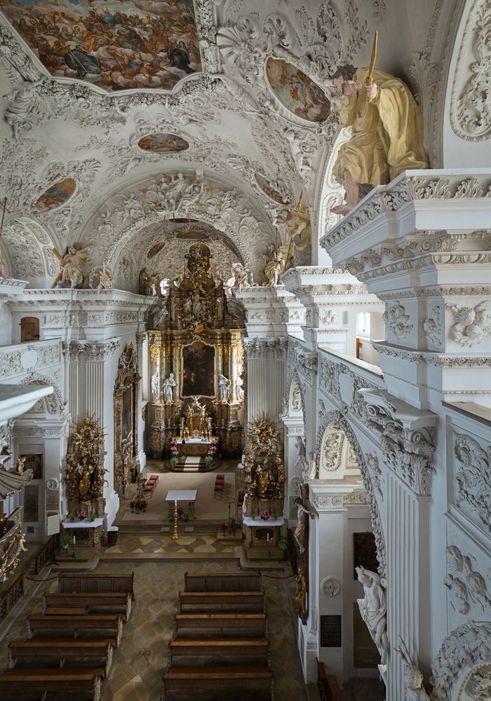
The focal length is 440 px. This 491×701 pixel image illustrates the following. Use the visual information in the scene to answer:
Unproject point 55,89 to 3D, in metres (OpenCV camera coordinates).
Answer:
(-3.97, -5.45, 9.16)

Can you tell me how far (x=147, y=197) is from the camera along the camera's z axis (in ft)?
47.8

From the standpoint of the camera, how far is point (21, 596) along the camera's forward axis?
12.1 meters

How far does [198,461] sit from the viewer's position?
22.2 m

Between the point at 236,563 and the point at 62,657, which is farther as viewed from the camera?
the point at 236,563

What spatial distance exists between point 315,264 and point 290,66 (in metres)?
3.54

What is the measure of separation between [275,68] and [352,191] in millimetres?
3641

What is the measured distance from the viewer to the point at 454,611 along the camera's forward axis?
10.5 feet

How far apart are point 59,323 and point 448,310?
13467 millimetres

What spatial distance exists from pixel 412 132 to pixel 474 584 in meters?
3.51

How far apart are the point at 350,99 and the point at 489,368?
2730 millimetres

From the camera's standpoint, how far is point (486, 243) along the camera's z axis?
10.4 ft

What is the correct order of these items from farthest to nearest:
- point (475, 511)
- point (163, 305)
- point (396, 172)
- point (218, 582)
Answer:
1. point (163, 305)
2. point (218, 582)
3. point (396, 172)
4. point (475, 511)

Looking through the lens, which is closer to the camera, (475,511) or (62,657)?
(475,511)

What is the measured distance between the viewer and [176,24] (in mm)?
7480

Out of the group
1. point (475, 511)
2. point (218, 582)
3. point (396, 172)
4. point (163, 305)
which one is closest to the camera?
point (475, 511)

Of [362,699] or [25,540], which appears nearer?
[362,699]

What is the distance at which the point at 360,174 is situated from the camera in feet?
13.9

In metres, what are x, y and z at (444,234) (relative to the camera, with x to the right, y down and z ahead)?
(1.40, -0.82, 3.10)

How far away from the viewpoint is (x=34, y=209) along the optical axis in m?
12.8

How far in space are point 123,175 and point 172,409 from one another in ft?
43.8

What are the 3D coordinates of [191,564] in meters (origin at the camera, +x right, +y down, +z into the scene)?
(-1.72, 6.77, 13.85)

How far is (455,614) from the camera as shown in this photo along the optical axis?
3.19m
